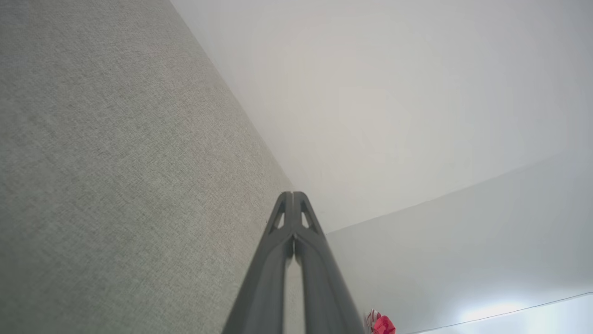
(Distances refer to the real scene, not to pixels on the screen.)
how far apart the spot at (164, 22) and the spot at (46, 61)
21.1 cm

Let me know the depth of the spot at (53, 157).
13.6 cm

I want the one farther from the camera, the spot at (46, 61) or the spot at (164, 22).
the spot at (164, 22)

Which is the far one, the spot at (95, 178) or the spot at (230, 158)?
the spot at (230, 158)

